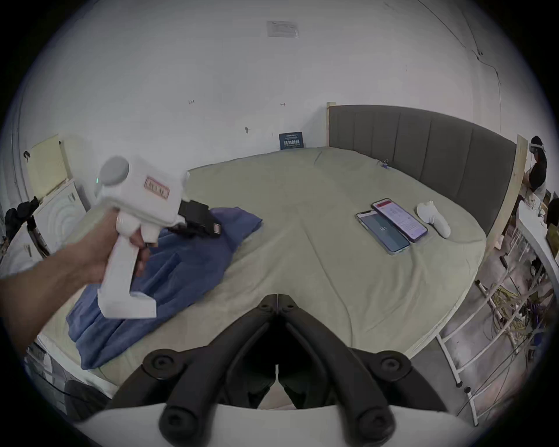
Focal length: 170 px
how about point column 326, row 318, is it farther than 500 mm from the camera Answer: no
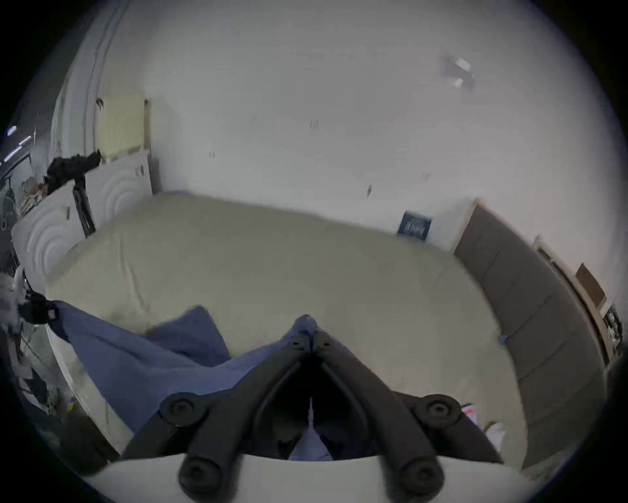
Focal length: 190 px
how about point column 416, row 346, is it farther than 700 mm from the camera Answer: no
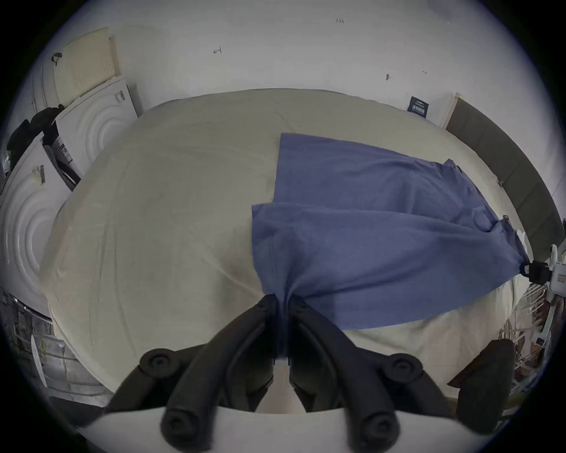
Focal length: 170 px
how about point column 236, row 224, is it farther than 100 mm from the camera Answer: yes
